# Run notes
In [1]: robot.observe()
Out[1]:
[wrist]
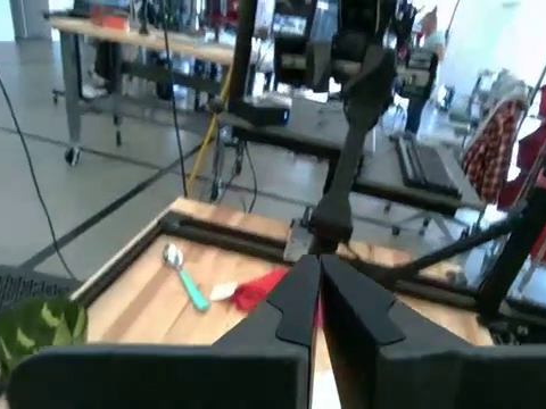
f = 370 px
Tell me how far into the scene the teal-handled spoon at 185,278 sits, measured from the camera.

approx. 2.4ft

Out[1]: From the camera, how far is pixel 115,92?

approx. 11.7ft

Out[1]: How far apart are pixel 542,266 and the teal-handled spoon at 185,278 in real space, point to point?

approx. 6.1ft

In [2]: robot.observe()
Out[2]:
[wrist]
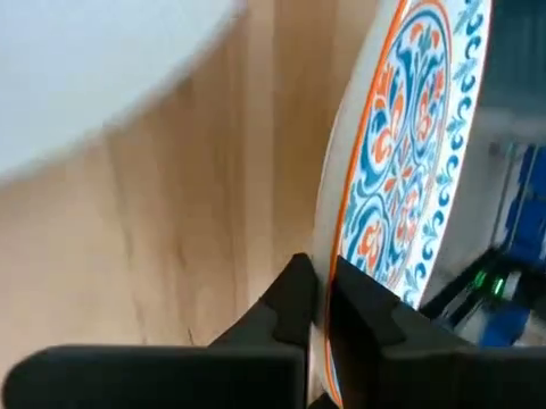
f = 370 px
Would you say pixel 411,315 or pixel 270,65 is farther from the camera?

pixel 270,65

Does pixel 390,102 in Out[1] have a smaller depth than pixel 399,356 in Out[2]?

no

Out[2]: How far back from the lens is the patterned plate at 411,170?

approx. 0.6ft

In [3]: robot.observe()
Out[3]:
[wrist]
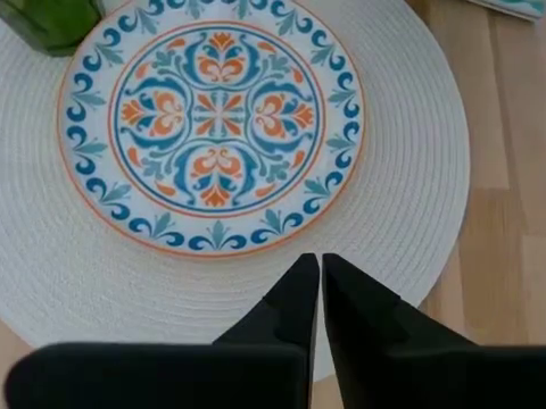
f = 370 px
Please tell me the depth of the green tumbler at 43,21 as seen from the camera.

approx. 0.8ft

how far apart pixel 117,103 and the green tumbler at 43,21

approx. 0.2ft

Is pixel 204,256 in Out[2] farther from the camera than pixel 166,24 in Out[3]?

no

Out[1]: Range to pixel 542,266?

approx. 5.9ft

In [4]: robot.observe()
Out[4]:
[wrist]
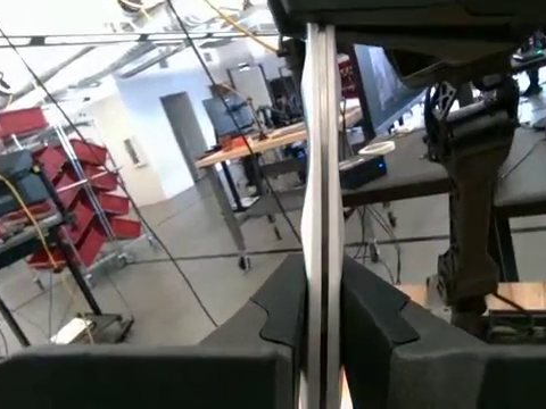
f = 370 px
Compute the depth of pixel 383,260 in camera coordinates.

approx. 8.6ft

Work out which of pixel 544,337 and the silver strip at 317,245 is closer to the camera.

the silver strip at 317,245

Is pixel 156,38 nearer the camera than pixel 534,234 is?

no

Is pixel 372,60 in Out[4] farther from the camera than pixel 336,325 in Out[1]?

yes

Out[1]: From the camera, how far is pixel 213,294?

approx. 2.3ft

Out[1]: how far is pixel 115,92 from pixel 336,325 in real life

approx. 12.9ft

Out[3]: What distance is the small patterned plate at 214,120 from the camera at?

approx. 0.9ft

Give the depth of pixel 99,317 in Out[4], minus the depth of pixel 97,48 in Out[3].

8.7ft

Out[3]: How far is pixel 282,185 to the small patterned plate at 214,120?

approx. 0.2ft

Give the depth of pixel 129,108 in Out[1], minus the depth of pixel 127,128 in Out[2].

10.9ft

